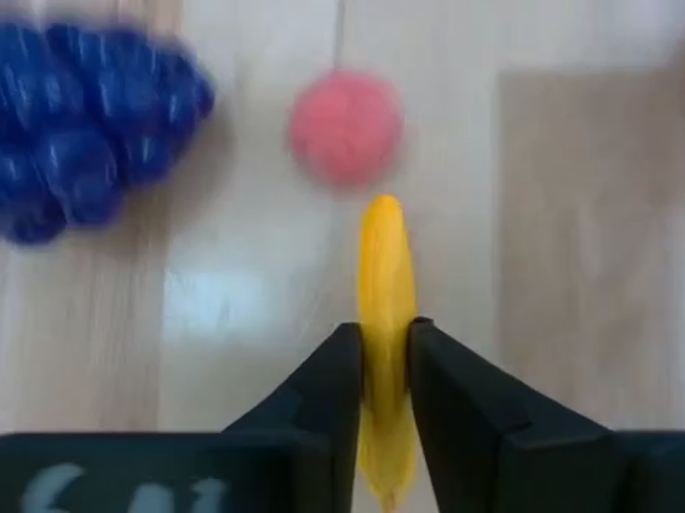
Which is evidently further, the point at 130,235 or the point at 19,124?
the point at 130,235

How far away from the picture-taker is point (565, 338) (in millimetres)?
117

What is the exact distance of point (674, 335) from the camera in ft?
0.383

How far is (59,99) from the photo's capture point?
0.083 metres

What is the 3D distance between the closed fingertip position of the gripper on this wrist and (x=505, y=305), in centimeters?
3.5

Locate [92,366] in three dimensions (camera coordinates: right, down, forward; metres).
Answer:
(-0.066, 0.029, 0.119)

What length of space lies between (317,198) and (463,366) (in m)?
0.061

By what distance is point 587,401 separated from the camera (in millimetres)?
116

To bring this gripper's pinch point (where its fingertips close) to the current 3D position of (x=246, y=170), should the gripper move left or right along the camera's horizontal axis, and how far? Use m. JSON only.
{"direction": "left", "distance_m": 0.035}

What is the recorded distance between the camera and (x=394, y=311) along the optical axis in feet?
0.352

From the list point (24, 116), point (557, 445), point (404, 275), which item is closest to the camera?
point (557, 445)

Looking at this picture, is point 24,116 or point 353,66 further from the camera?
point 353,66

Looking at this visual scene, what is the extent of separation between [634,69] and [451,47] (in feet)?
0.161

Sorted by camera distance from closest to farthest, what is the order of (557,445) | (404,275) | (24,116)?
(557,445) → (24,116) → (404,275)

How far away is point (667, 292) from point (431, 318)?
61 mm

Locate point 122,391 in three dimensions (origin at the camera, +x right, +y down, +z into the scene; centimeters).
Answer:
(-5.7, 3.5, 11.9)

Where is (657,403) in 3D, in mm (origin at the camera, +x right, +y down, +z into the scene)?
(79, 37, 115)

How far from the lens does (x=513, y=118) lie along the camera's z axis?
0.123m

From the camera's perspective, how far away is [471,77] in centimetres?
12.5

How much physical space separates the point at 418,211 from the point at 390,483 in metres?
0.067

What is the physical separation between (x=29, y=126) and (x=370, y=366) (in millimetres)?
82

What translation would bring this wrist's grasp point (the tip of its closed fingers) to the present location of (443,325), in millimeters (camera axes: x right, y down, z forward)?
(17, -2, 9)

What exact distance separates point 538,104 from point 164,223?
105mm

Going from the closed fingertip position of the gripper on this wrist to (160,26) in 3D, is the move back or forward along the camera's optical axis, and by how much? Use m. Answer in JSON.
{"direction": "forward", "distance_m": 0.019}

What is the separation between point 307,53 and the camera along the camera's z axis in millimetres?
127

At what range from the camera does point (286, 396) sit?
6.9 cm
